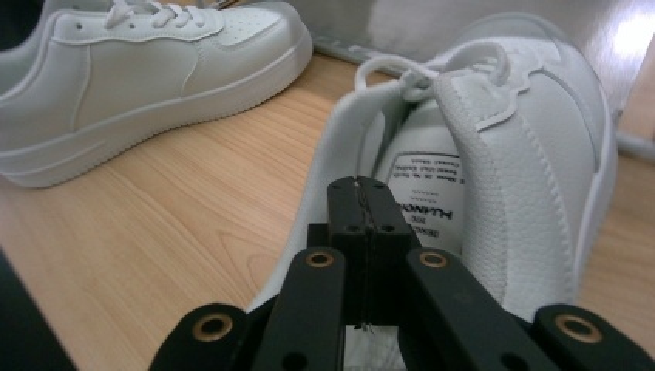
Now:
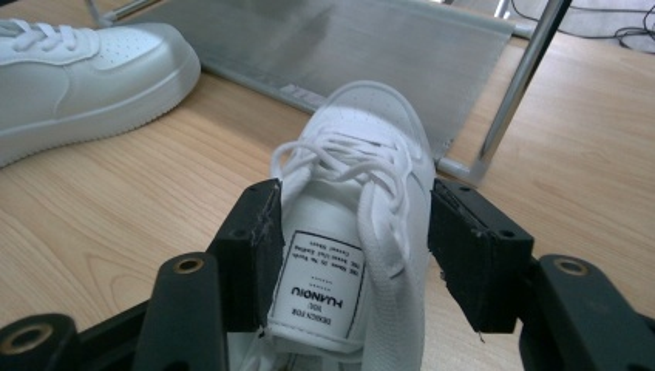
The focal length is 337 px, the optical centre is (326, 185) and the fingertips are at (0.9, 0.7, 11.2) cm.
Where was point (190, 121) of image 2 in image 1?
[305, 100]
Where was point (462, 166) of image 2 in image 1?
[644, 141]
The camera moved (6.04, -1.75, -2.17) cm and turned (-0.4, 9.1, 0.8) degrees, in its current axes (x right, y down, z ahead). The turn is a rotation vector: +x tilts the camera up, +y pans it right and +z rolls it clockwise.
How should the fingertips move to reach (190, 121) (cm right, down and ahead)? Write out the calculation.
Same point in image 1: (305, 100)
Lens distortion: small
With the camera's turn undone = (305, 100) rotated by (0.4, -9.1, -0.8) degrees = (249, 96)
Disparity in x = 249 − 190 = 59 px
Pixels from centre = 249 − 326 = -77 px
Depth = (focal length × move right − pixels from centre × move ahead) ÷ disparity = (337 × 6.04 − (-77) × (-2.17)) ÷ 59 = (2035.48 − 167.09) ÷ 59 = 1868.39 ÷ 59 = 31.7 cm
Right of the camera = (x − centre x) × depth ÷ focal length = (190 − 326) × 31.7 ÷ 337 = -12.8 cm
Down from the camera = (y − centre y) × depth ÷ focal length = (121 − 185) × 31.7 ÷ 337 = -6.0 cm
From the fingertips = (right, down, depth) − fingertips = (-12.8, -6.0, 31.7) − (0.9, 0.7, 11.2) = (-13.7, -6.7, 20.5) cm
Between the fingers? no
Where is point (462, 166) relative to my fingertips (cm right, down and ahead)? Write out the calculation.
Same point in image 1: (644, 141)
Lens distortion: small
With the camera's turn undone = (644, 141) rotated by (0.4, -9.1, -0.8) degrees = (555, 140)
Disparity in x = 555 − 462 = 93 px
Pixels from centre = 555 − 326 = 229 px
Depth = (focal length × move right − pixels from centre × move ahead) ÷ disparity = (337 × 6.04 − 229 × (-2.17)) ÷ 93 = (2035.48 − (-496.93)) ÷ 93 = 2532.41 ÷ 93 = 27.2 cm
Right of the camera = (x − centre x) × depth ÷ focal length = (462 − 326) × 27.2 ÷ 337 = 11.0 cm
Down from the camera = (y − centre y) × depth ÷ focal length = (166 − 185) × 27.2 ÷ 337 = -1.5 cm
From the fingertips = (right, down, depth) − fingertips = (11.0, -1.5, 27.2) − (0.9, 0.7, 11.2) = (10.1, -2.2, 16.0) cm
Between the fingers? no
